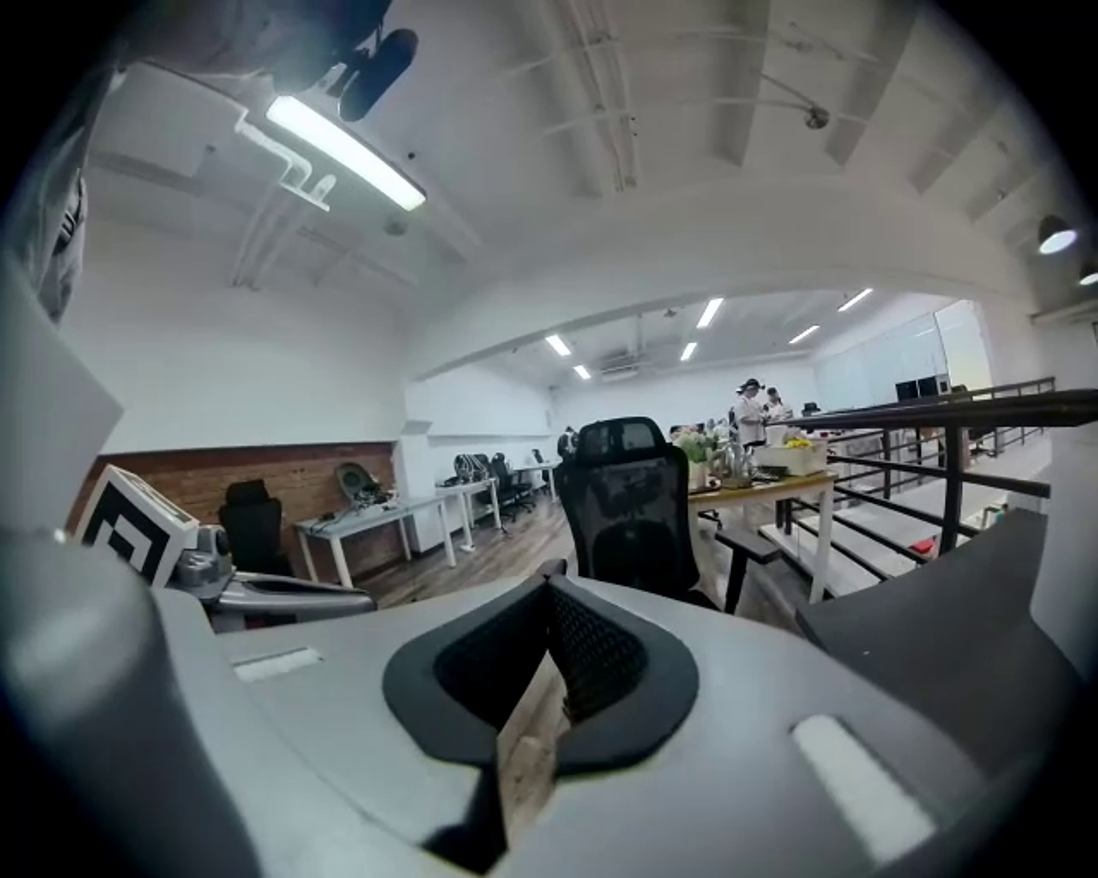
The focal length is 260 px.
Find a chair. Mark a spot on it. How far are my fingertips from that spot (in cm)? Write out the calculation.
Where the fingertips would meet: pixel (536, 569), depth ≈ 10.7 cm
Chair: pixel (627, 499), depth ≈ 96.8 cm
Forward = object depth - fingertip depth = 96.8 - 10.7 = 86.1 cm
Right of the fingertips ≈ 29.1 cm
Down from the fingertips ≈ 15.0 cm
Total distance = √(forward² + right² + down²) = √(86.1² + 29.1² + 15.0²) = 92.1 cm
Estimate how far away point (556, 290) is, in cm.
220.6
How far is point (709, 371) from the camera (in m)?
5.39
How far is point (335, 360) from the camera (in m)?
2.09
